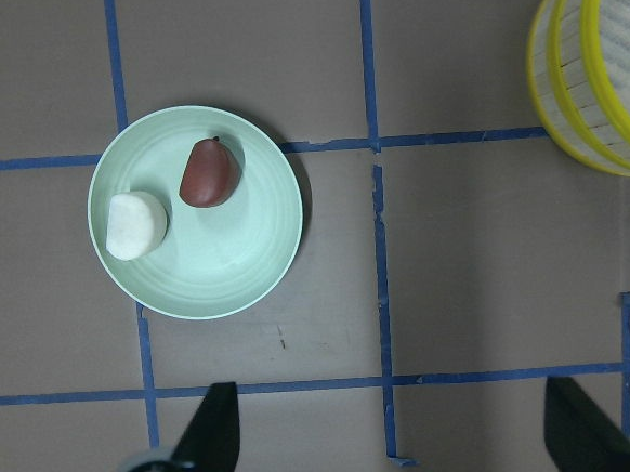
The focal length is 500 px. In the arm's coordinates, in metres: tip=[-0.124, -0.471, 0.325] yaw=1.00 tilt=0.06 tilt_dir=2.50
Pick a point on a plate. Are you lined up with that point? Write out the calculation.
Plate: at (217, 261)
Spot straight below the gripper: (363, 254)
Offset right in the picture ≈ -0.144 m
Offset up in the picture ≈ -0.003 m
Picture right, in the arm's axes = (cos(yaw), sin(yaw)) = (cos(1.00), sin(1.00)) = (0.540, 0.841)
Picture up, in the arm's axes = (-sin(yaw), cos(yaw)) = (-0.841, 0.540)
Move = offset right × picture right + offset up × picture up = -0.144 × (0.540, 0.841) + (-0.003) × (-0.841, 0.540) = (-0.075, -0.123) m
Target = tip + move = (-0.124, -0.471) + (-0.075, -0.123) = (-0.199, -0.594) m
Length of the move = √((-0.075)² + (-0.123)²) = 0.144 m
Lined up (within 0.02 m)? 0.144 ≥ 0.02, so no
